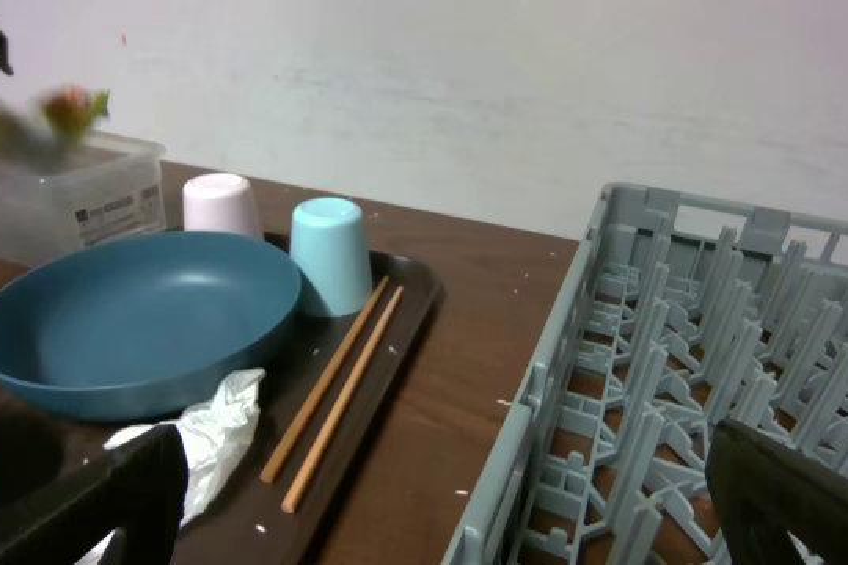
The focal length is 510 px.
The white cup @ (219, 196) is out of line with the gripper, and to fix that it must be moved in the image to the right.
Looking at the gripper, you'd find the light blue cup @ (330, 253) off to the left in this shot.
